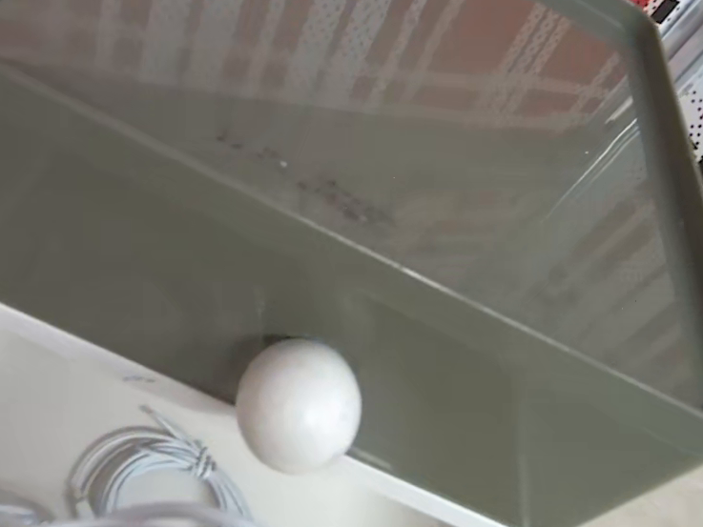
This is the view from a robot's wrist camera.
Query: Any idea how far point (2, 246) is from point (512, 334), in cm?
Result: 11.7 centimetres
Query: From where this photo was taken, how far away is point (701, 122), in cm?
Result: 62.8 centimetres
Query: More than 6 centimetres between the camera and point (512, 334)?
Result: yep
Query: How much extra depth does point (610, 161) have over point (310, 253), in cm?
Result: 10.1 centimetres
